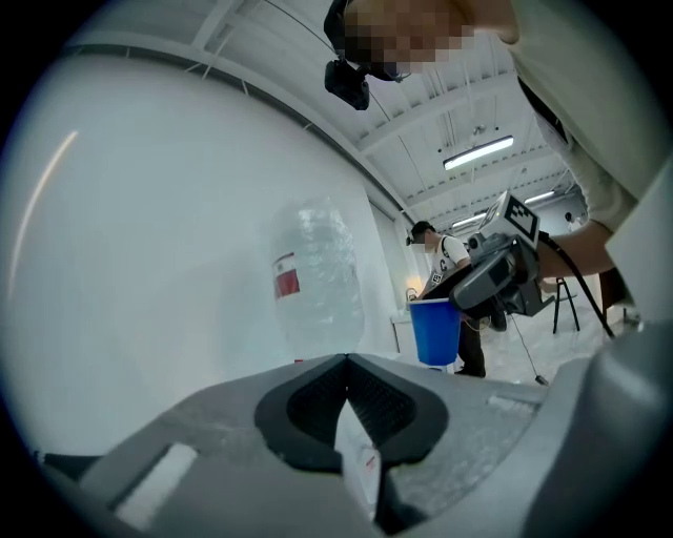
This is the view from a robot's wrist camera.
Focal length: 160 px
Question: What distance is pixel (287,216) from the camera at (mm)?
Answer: I'd estimate 402 millimetres.

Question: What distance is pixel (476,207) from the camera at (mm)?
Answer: I'd estimate 3438 millimetres.

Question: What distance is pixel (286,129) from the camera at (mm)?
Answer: I'd estimate 1168 millimetres.

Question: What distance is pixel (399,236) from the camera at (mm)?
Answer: I'd estimate 3078 millimetres.

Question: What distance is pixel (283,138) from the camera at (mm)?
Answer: I'd estimate 1086 millimetres.

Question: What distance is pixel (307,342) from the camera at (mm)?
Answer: I'd estimate 354 millimetres.

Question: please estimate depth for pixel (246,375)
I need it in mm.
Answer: About 458 millimetres.

